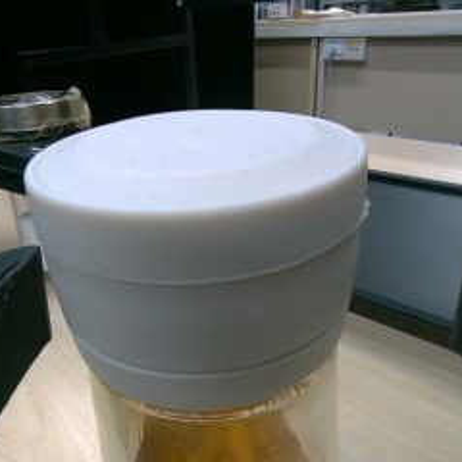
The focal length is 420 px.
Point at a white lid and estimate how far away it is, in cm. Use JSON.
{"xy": [199, 197], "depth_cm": 5.6}
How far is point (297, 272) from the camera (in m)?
0.06
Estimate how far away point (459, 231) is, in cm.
31.9
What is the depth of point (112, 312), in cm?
6.4
